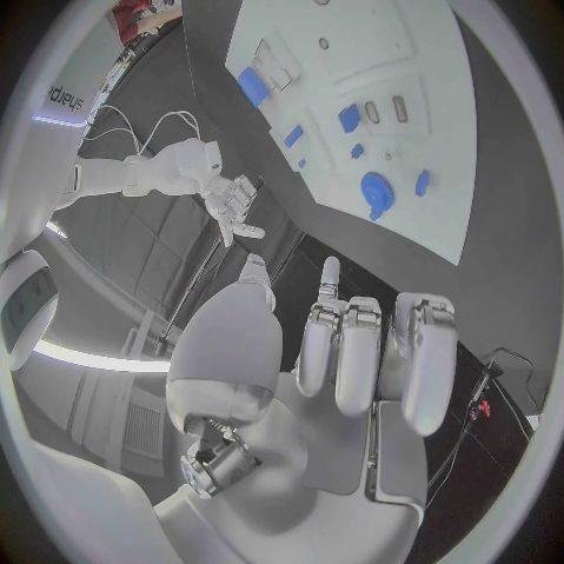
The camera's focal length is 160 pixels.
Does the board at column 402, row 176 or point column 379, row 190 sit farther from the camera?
Point column 379, row 190, it's more distant.

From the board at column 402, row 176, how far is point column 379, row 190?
Looks like 4.3 cm.

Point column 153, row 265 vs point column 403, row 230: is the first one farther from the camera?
yep

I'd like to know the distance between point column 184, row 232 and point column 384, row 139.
My estimate is 121.2 cm.

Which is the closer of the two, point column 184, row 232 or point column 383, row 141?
Should be point column 383, row 141.

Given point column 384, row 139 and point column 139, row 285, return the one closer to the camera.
The closer one is point column 384, row 139.

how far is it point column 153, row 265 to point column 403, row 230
Somewhere around 138.9 cm.

